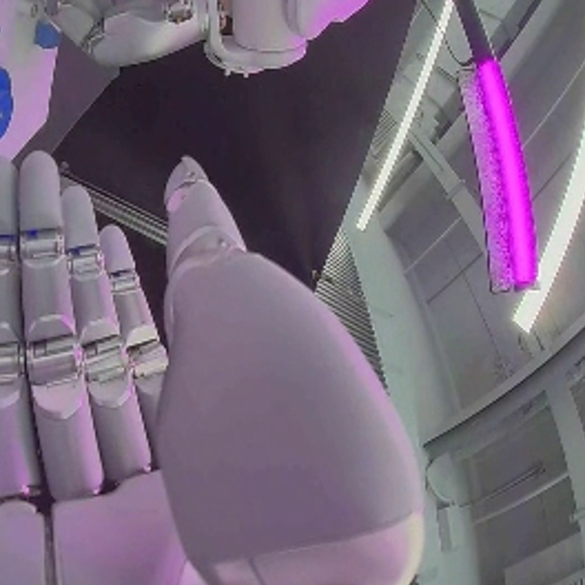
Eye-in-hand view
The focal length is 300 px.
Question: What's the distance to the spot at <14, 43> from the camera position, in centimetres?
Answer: 14.6

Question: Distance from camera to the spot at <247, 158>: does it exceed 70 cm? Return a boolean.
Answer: True

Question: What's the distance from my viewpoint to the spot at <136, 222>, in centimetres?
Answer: 89.2

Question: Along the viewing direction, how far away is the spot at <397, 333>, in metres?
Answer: 2.234

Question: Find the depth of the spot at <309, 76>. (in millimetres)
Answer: 1117

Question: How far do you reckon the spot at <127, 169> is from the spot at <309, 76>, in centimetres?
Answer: 78.0

